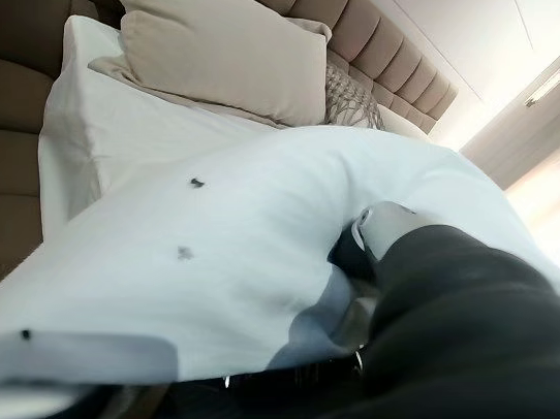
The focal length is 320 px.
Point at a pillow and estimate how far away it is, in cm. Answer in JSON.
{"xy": [200, 41], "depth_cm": 72.4}
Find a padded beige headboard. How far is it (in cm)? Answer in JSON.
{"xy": [368, 44], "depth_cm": 132.1}
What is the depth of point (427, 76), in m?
1.651
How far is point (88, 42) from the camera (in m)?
0.666
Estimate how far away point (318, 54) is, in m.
1.050
